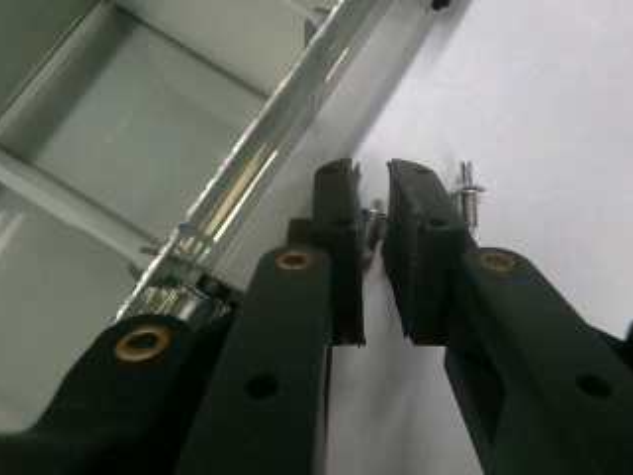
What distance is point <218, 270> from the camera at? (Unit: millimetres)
About 107 millimeters.
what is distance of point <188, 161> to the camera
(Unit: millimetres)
About 111 millimeters.
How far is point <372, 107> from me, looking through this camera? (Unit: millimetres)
About 115 millimeters.
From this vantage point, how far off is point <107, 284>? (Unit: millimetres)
About 106 millimeters.
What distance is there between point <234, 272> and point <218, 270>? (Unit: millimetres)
About 4 millimeters.
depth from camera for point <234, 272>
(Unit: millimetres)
About 107 millimeters.
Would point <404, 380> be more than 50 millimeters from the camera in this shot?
Yes.
